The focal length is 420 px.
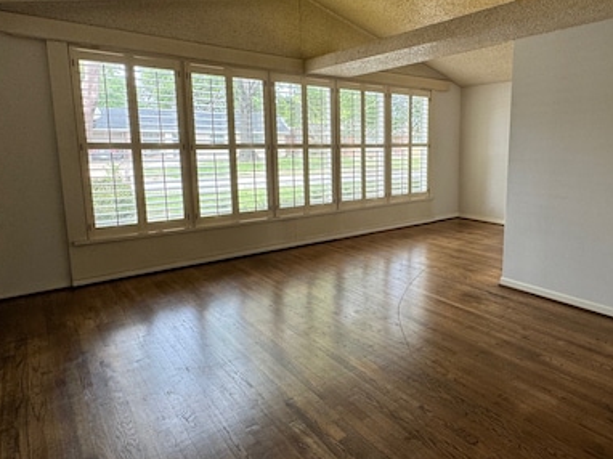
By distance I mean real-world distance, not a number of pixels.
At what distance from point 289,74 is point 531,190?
3.34 metres

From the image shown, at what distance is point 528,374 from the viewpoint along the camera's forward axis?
7.82ft

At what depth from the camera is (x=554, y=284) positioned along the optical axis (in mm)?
3414

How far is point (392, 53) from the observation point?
4074mm

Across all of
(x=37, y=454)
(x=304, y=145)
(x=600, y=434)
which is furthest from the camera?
(x=304, y=145)

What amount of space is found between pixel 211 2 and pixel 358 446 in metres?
4.71

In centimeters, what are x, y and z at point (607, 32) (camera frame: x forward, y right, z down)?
(272, 230, -151)

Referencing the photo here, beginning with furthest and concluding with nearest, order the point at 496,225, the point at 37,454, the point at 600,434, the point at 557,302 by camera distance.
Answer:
the point at 496,225 > the point at 557,302 > the point at 37,454 > the point at 600,434

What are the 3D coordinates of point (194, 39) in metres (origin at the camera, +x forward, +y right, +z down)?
(4.74, -1.15, -2.08)

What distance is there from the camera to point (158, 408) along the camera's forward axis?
2.45 metres

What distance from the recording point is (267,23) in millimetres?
5138

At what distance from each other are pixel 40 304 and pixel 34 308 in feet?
0.38

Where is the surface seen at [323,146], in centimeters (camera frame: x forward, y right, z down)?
(580, 29, -116)

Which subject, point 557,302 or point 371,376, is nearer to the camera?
point 371,376

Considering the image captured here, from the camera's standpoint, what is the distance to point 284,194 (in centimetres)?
564

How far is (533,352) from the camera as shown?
2.63 m

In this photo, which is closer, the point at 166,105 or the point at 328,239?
the point at 166,105

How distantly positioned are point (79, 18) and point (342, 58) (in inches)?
98.2

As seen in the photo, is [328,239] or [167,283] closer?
[167,283]

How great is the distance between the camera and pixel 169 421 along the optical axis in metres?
2.33

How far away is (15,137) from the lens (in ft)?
13.8

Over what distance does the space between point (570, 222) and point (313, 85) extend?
3.70m

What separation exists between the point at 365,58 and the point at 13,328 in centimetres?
387
